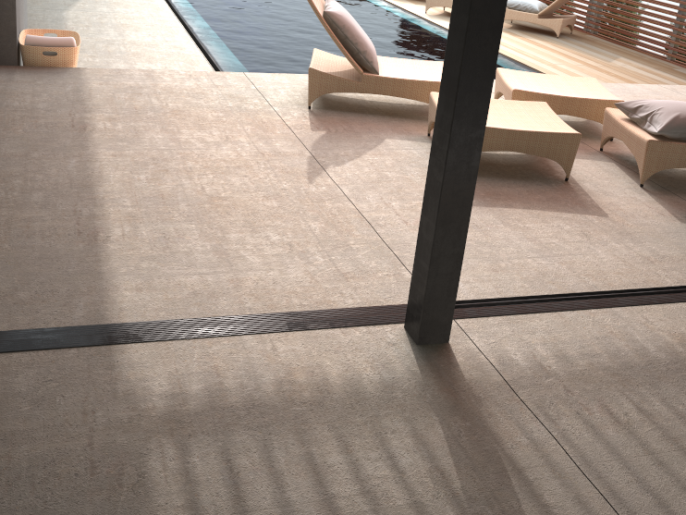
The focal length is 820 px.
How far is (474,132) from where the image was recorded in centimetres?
259

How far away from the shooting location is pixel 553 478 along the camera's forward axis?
2.35 meters

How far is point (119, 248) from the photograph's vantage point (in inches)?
132

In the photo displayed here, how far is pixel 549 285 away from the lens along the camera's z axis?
11.5ft

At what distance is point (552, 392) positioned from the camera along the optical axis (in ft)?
8.96

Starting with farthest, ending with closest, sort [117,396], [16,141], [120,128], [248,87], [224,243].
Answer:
[248,87] > [120,128] > [16,141] > [224,243] > [117,396]

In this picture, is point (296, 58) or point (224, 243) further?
point (296, 58)

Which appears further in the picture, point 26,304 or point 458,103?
point 26,304

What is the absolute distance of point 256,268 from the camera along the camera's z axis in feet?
10.9

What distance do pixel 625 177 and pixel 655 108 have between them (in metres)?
0.45

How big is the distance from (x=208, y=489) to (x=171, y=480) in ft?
0.33

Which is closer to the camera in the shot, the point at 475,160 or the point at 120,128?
the point at 475,160

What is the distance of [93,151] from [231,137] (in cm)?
84

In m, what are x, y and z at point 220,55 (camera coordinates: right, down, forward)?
(-1.26, -2.06, 8.19)

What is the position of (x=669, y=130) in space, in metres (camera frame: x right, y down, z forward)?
(1.88, -0.73, 4.68)

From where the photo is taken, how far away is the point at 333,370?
2.70 metres

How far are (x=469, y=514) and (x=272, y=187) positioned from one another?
7.64 feet

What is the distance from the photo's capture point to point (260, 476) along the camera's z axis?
2.22m

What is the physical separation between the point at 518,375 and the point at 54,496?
58.8 inches

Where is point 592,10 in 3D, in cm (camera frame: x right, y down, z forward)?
(376, -371, 1204)

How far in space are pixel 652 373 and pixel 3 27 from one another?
16.1ft

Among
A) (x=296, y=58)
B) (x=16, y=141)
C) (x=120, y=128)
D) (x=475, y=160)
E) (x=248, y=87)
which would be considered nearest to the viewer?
(x=475, y=160)

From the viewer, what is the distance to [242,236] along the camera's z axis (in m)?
3.60
